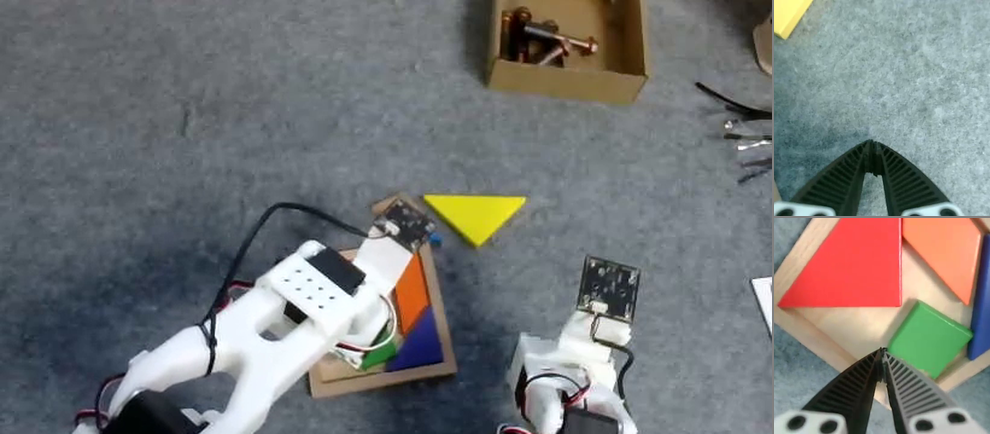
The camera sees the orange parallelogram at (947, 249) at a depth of 10 cm.
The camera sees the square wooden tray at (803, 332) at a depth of 12 cm.
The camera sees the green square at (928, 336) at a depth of 11 cm.
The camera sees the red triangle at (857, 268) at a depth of 10 cm.
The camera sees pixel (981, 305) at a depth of 10 cm.
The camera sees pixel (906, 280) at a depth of 11 cm.
